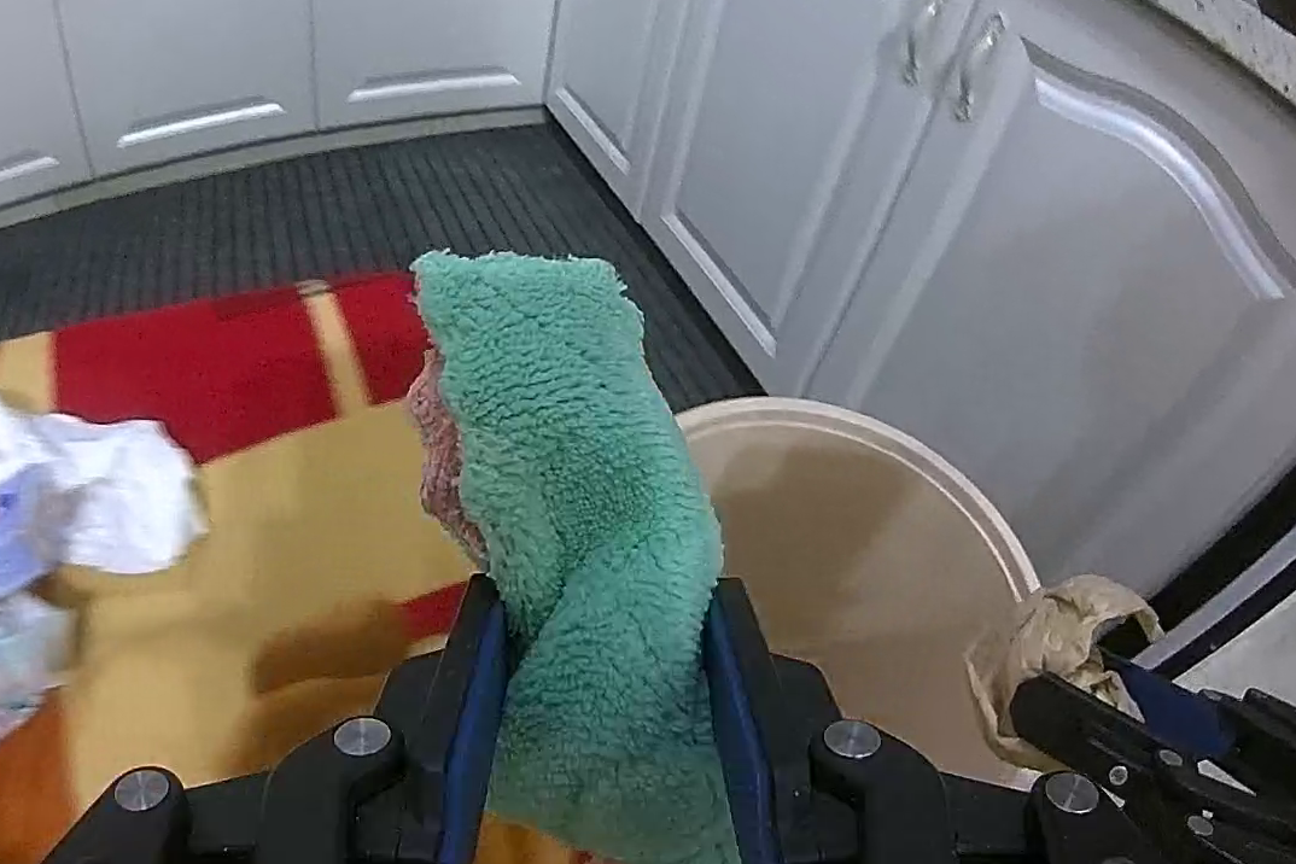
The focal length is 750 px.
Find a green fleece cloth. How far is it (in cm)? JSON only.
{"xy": [578, 552], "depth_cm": 11.1}
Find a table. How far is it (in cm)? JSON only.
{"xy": [325, 600], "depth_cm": 22.9}
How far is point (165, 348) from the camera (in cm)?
28.9
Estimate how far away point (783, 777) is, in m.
0.072
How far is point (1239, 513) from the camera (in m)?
0.407
